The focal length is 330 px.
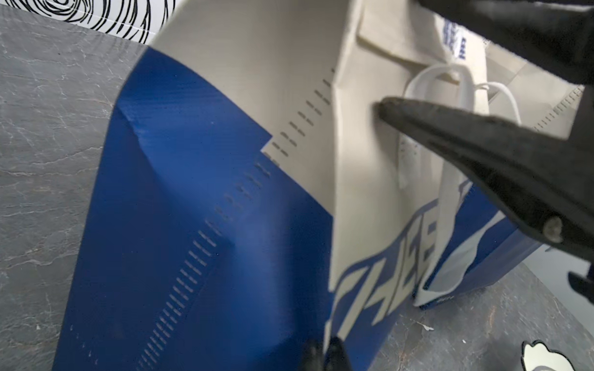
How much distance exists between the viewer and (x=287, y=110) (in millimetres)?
89

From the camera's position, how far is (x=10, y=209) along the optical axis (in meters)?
0.254

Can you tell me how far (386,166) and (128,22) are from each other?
1.890ft

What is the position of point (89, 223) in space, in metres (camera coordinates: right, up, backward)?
(-0.077, -0.013, -0.131)

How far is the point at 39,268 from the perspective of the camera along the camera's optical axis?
236mm

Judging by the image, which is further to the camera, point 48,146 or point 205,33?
point 48,146

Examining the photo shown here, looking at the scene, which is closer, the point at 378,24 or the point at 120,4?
the point at 378,24

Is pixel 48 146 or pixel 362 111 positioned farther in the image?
pixel 48 146

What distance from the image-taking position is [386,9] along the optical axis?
0.273 ft

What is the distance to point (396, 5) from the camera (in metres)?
0.085

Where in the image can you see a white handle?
(444,83)

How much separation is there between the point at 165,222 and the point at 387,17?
88 mm

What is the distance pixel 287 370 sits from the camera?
0.331 feet

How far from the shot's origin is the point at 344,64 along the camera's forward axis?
0.078 metres

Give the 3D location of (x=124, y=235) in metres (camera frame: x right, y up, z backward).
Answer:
(-0.060, -0.016, -0.121)

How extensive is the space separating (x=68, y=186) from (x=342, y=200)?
0.929 ft

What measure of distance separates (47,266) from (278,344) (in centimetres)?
21.4

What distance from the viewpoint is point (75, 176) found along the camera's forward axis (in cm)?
29.8
